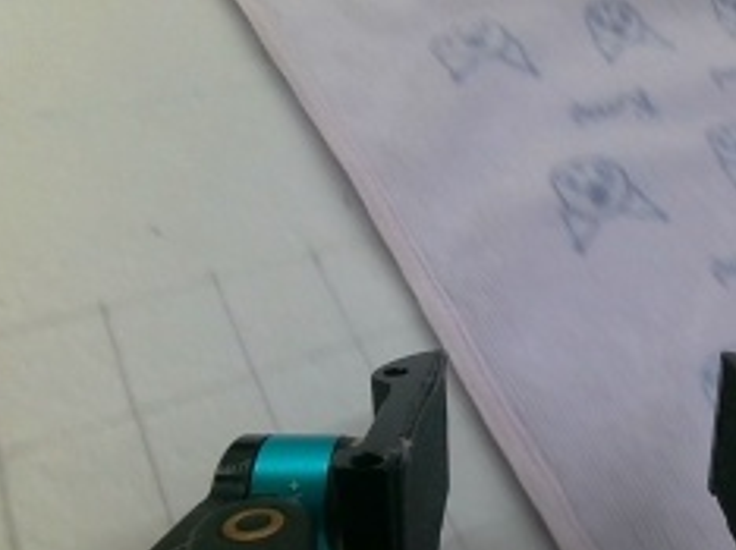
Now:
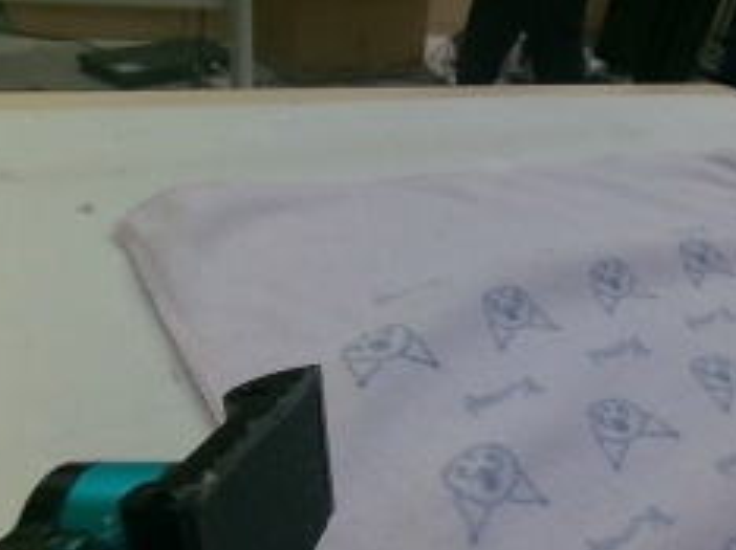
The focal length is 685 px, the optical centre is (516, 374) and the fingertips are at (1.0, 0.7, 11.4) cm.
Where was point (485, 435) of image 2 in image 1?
[594, 147]
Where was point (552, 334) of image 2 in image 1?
[667, 54]
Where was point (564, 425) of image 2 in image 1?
[682, 146]
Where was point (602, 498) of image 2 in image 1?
[725, 218]
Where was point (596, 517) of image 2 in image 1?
[714, 237]
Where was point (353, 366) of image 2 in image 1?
[446, 60]
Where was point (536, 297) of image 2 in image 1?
[647, 14]
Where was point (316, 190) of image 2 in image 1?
out of view
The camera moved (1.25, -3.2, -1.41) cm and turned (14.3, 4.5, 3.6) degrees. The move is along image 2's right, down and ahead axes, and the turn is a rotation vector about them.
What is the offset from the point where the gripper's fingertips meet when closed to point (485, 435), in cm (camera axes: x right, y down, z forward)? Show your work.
Match in image 1: (594, 147)
Lens distortion: small
With the camera's turn undone = (594, 147) rotated by (-14.3, -4.5, -3.6) degrees = (529, 324)
Parallax in y = 324 − 435 = -111 px
Pixels from centre = 324 − 374 = -50 px
Depth = (focal length × move down − pixels from centre × move ahead) ÷ parallax = (685 × (-3.2) − (-50) × (-1.41)) ÷ (-111) = (-2192 − 70.5) ÷ (-111) = -2262.5 ÷ (-111) = 20.4 cm
Right of the camera = (x − centre x) × depth ÷ focal length = (485 − 516) × 20.4 ÷ 685 = -0.9 cm
Down from the camera = (y − centre y) × depth ÷ focal length = (435 − 374) × 20.4 ÷ 685 = 1.8 cm
From the fingertips = (right, down, depth) − fingertips = (-0.9, 1.8, 20.4) − (1.0, 0.7, 11.4) = (-1.9, 1.1, 9.0) cm
Would closing now pinch that exact spot? no
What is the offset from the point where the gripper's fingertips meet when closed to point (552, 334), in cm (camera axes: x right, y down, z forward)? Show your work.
Match in image 1: (667, 54)
Lens distortion: small
With the camera's turn undone = (667, 54) rotated by (-14.3, -4.5, -3.6) degrees = (588, 240)
Parallax in y = 240 − 334 = -94 px
Pixels from centre = 240 − 374 = -134 px
Depth = (focal length × move down − pixels from centre × move ahead) ÷ parallax = (685 × (-3.2) − (-134) × (-1.41)) ÷ (-94) = (-2192 − 188.94) ÷ (-94) = -2380.94 ÷ (-94) = 25.3 cm
Right of the camera = (x − centre x) × depth ÷ focal length = (552 − 516) × 25.3 ÷ 685 = 1.3 cm
Down from the camera = (y − centre y) × depth ÷ focal length = (334 − 374) × 25.3 ÷ 685 = -1.5 cm
From the fingertips = (right, down, depth) − fingertips = (1.3, -1.5, 25.3) − (1.0, 0.7, 11.4) = (0.3, -2.2, 13.9) cm
Would closing now pinch that exact spot? no
